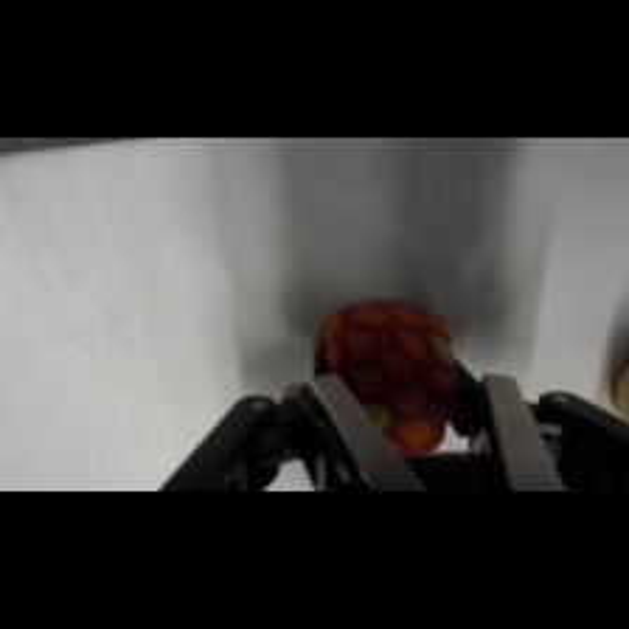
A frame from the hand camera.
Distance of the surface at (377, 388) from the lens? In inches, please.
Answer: 4.8
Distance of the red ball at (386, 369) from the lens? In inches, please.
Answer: 4.8
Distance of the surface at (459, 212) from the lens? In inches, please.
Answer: 5.8
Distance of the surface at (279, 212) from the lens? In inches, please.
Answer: 5.9
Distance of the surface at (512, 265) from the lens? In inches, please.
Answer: 6.1
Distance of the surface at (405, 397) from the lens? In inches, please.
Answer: 4.7
